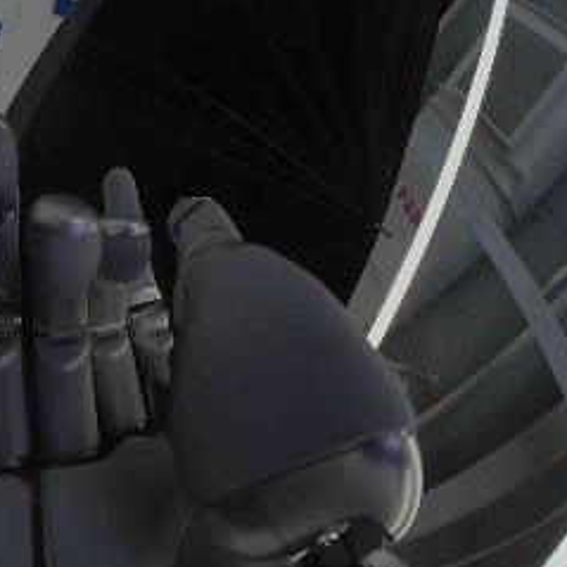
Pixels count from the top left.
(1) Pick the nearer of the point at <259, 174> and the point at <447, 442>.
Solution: the point at <259, 174>
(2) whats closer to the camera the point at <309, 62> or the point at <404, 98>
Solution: the point at <309, 62>
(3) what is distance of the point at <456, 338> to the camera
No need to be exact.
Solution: 2.7 m
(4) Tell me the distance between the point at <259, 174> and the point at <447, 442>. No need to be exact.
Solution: 2.7 m
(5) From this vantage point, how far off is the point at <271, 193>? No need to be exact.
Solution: 1.1 m
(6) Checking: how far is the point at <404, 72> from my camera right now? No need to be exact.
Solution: 1.2 m
